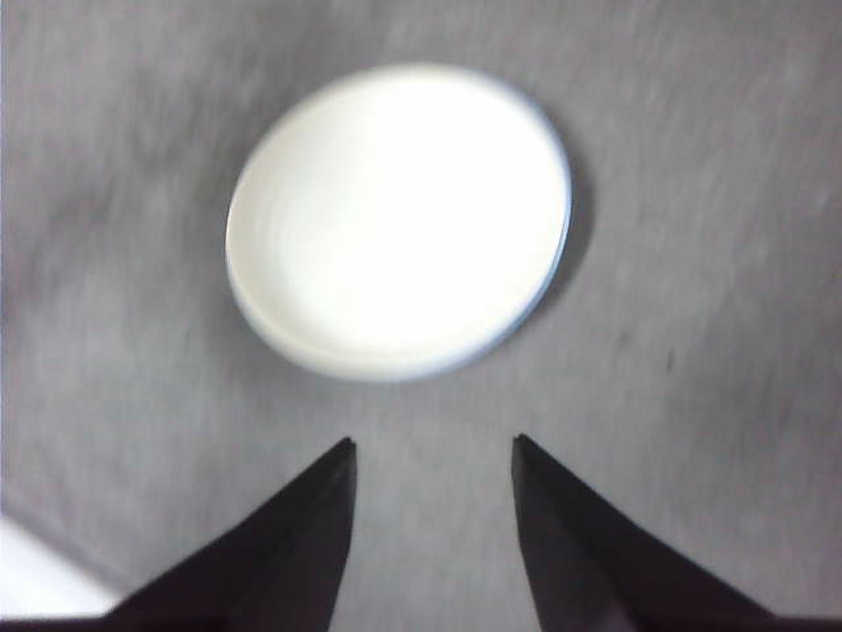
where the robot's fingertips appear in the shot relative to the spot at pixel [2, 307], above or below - below
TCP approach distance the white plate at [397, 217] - 27 cm
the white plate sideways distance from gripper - left: 2 cm
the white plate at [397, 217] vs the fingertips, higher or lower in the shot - higher
